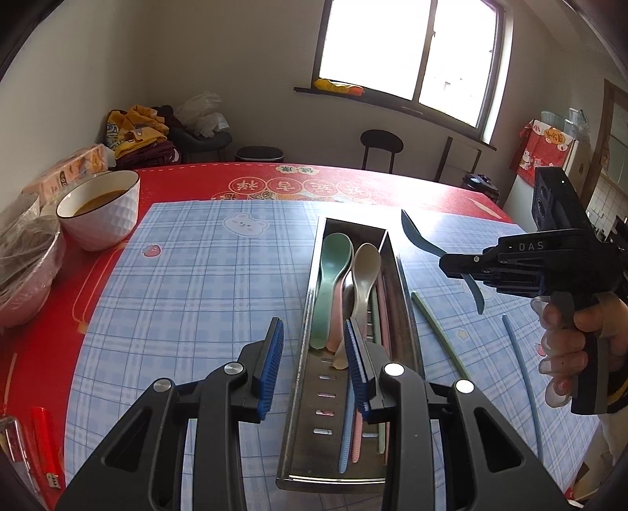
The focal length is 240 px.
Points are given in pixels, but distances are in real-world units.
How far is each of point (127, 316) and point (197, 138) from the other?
2.893 feet

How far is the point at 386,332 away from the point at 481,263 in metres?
0.110

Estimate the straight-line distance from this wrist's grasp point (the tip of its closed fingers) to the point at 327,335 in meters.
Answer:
0.075

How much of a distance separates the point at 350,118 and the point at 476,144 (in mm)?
1015

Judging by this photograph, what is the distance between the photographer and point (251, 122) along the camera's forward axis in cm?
105.1

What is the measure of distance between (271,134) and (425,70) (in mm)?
1104

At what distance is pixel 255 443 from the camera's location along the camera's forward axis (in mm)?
133

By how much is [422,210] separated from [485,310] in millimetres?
272

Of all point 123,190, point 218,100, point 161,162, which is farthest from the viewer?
point 218,100

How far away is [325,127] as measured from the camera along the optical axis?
1146 mm

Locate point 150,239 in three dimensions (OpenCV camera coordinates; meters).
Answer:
(-0.224, -0.030, 0.281)

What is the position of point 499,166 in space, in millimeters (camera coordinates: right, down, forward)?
(1562, -797, 1449)

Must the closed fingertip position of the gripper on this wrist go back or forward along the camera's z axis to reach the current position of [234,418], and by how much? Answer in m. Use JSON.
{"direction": "back", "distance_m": 0.072}

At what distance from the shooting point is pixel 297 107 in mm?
1049

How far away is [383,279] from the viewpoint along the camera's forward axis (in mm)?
271

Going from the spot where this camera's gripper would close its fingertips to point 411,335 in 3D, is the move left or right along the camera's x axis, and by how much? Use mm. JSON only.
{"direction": "right", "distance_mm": 81}

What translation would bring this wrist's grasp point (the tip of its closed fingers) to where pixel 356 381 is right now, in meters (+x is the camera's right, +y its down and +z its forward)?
(0.017, 0.009, -0.051)

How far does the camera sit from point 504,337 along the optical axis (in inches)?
9.09

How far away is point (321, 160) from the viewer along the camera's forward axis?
126.3 centimetres

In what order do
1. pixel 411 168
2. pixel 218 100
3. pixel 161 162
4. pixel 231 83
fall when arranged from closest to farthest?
pixel 161 162, pixel 218 100, pixel 231 83, pixel 411 168

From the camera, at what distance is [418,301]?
26.0 cm

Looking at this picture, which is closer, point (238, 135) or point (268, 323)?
point (268, 323)

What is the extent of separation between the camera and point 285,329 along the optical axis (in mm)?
216

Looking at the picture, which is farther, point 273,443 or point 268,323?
point 268,323

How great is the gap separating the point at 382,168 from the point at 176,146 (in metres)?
1.103

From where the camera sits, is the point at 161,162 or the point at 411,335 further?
the point at 161,162

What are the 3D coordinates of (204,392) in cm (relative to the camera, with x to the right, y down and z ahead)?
(-3.4, 4.1, 6.3)
